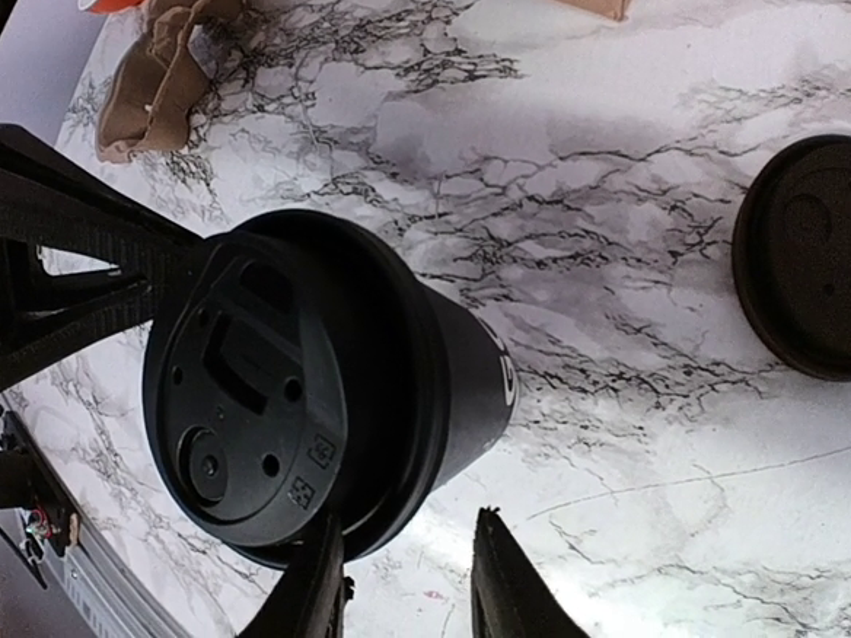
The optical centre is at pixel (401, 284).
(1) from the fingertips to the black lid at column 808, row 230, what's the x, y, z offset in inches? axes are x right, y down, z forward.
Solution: 5.3, -2.7, 1.4
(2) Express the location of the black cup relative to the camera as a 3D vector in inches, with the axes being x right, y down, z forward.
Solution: -0.6, 0.7, 3.7
